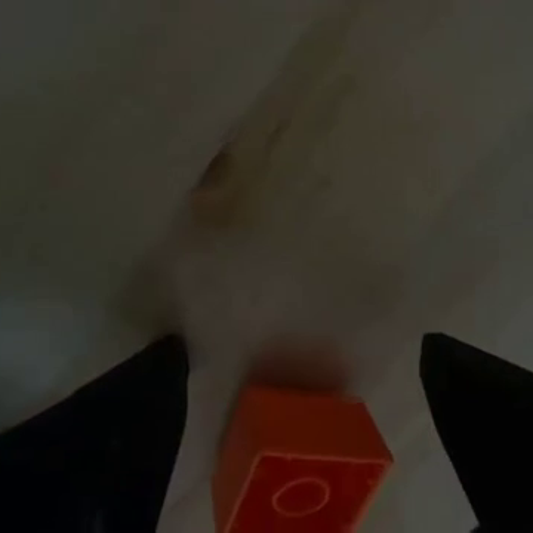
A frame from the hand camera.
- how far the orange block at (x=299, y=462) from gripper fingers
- Distance is 24 mm.
